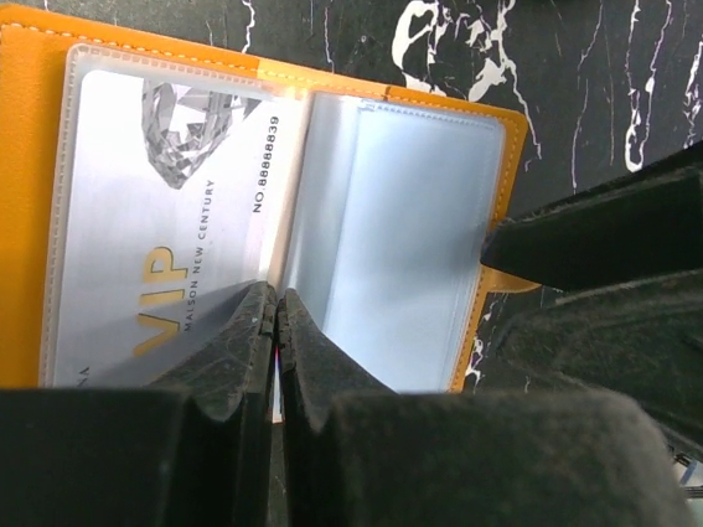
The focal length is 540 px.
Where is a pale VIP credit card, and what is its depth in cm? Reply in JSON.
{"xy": [177, 141], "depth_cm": 11.8}
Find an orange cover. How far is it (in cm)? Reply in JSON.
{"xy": [31, 36], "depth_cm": 10.2}
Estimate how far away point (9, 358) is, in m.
0.114
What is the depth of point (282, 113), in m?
0.132
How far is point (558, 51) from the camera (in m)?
0.195
